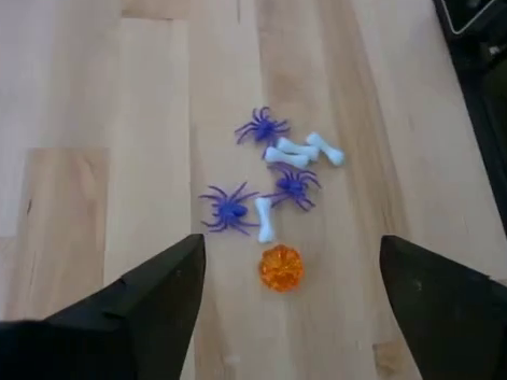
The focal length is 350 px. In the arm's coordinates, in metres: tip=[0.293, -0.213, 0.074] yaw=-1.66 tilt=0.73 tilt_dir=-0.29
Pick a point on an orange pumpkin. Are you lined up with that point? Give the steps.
Orange pumpkin: at (281, 268)
Where the gripper would land if it went straight down: (256, 278)
Gap right in the picture ≈ 0.012 m
Gap up in the picture ≈ 0.005 m
Picture right, in the arm's axes = (cos(yaw), sin(yaw)) = (cos(-1.66), sin(-1.66)) = (-0.089, -0.996)
Picture up, in the arm's axes = (-sin(yaw), cos(yaw)) = (0.996, -0.089)
Move = gap right × picture right + gap up × picture up = 0.012 × (-0.089, -0.996) + 0.005 × (0.996, -0.089) = (0.004, -0.012) m
Target = tip + move = (0.293, -0.213) + (0.004, -0.012) = (0.297, -0.225) m
Length of the move = √(0.004² + (-0.012)²) = 0.013 m
Lined up (within 0.02 m)? 0.013 < 0.02, so yes
